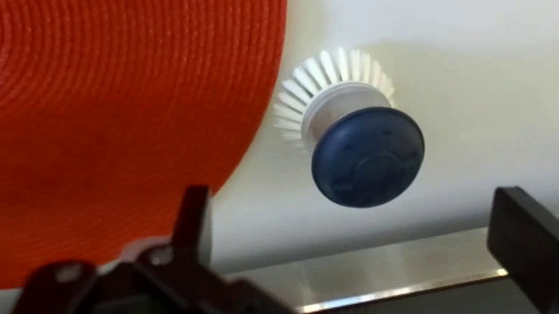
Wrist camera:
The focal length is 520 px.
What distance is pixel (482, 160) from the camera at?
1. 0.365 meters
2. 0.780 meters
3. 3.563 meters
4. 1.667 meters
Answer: 1.
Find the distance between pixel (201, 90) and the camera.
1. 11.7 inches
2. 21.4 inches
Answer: 1.
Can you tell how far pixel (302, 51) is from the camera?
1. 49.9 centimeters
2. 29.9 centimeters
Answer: 2.
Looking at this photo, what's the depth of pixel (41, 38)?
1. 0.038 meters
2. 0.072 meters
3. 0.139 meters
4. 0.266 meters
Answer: 4.
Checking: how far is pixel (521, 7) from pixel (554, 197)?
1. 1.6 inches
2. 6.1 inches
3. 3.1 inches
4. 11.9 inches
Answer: 2.
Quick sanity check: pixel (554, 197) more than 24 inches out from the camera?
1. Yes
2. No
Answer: 2.
